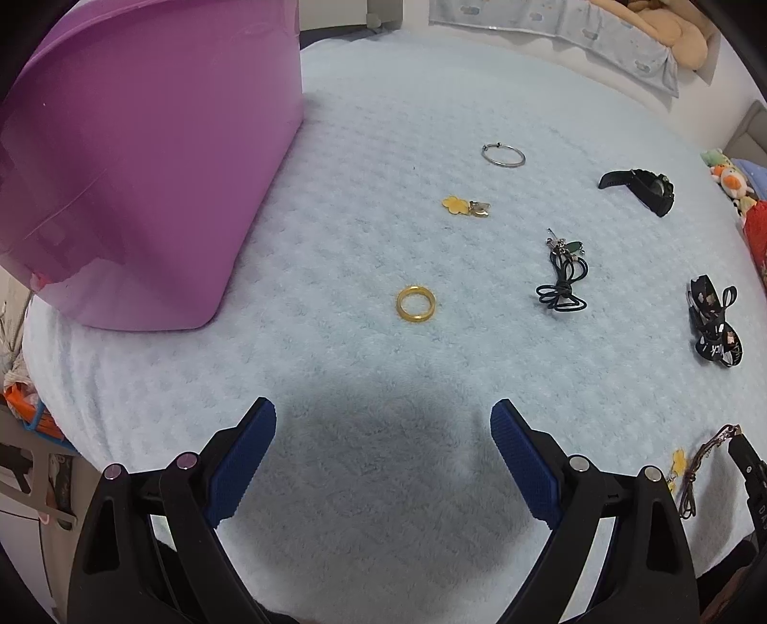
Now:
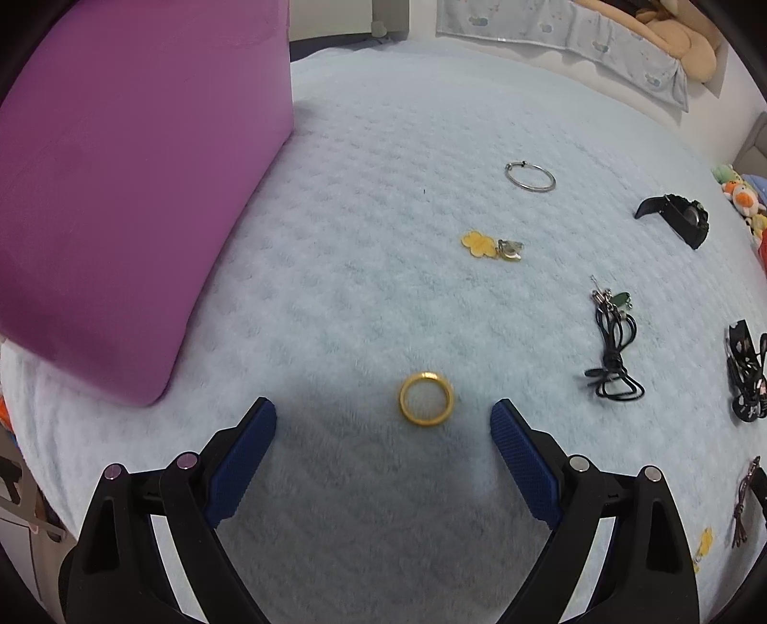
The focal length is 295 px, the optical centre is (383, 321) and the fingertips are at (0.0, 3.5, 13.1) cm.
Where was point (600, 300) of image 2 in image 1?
[554, 245]
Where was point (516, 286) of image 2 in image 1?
[482, 233]
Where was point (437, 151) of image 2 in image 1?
[426, 137]
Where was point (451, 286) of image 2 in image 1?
[433, 232]
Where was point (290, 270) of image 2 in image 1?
[315, 224]
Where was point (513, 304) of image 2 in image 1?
[480, 244]
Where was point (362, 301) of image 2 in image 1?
[369, 243]
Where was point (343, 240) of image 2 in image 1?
[354, 202]
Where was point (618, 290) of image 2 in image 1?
[572, 240]
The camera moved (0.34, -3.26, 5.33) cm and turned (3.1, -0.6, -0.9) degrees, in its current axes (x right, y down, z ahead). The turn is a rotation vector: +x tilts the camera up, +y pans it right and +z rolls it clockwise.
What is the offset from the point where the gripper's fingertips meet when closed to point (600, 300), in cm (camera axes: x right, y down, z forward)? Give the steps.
In image 1: (554, 245)
Lens distortion: too large to triangulate
Estimated depth ≈ 13.8 cm
Right of the camera ≈ 12.7 cm
Down from the camera ≈ -1.2 cm
Offset = (right, down, depth) − fingertips = (12.7, -1.2, 13.8) − (0.0, 3.5, 13.1) = (12.7, -4.7, 0.7) cm
Between the fingers? no
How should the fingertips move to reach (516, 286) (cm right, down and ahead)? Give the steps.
In image 1: (482, 233)
Lens distortion: too large to triangulate
Estimated depth ≈ 14.5 cm
Right of the camera ≈ 7.0 cm
Down from the camera ≈ -1.9 cm
Offset = (right, down, depth) − fingertips = (7.0, -1.9, 14.5) − (0.0, 3.5, 13.1) = (7.0, -5.4, 1.4) cm
Between the fingers? no
